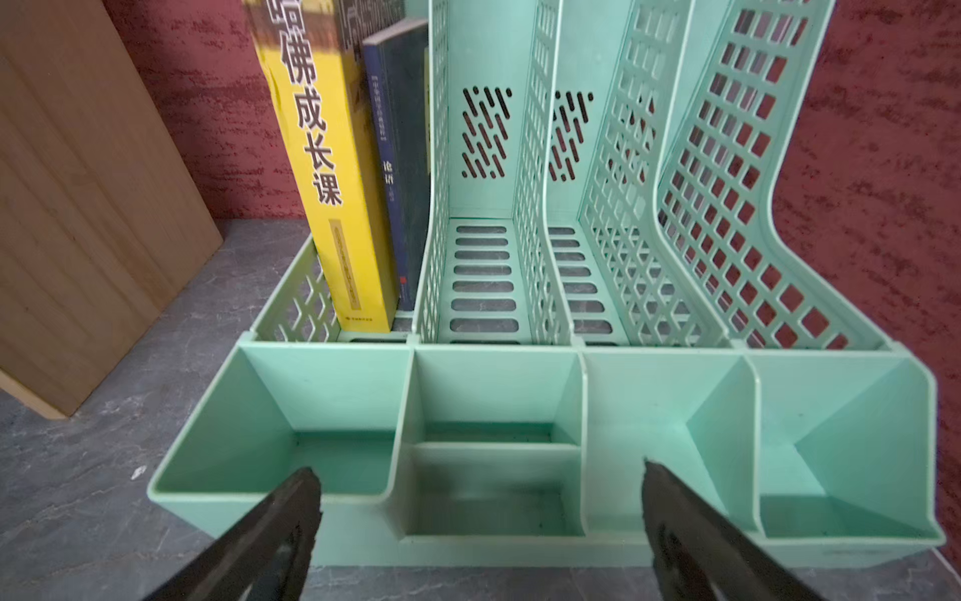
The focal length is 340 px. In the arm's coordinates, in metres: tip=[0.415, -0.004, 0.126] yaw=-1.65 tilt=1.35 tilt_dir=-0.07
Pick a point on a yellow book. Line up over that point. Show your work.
Yellow book: at (308, 34)
Going straight down, the gripper lands at: (476, 596)
Gap right in the image ≈ -0.079 m
Gap up in the image ≈ 0.145 m
Image right, in the arm's axes = (cos(yaw), sin(yaw)) = (cos(-1.65), sin(-1.65)) = (-0.079, -0.997)
Image up, in the arm's axes = (-sin(yaw), cos(yaw)) = (0.997, -0.079)
Move = gap right × image right + gap up × image up = -0.079 × (-0.079, -0.997) + 0.145 × (0.997, -0.079) = (0.151, 0.067) m
Target = tip + move = (0.415, -0.004) + (0.151, 0.067) = (0.566, 0.063) m
Distance to move = √(0.151² + 0.067²) = 0.165 m
Lined up already (within 0.02 m)? 0.165 ≥ 0.02, so no
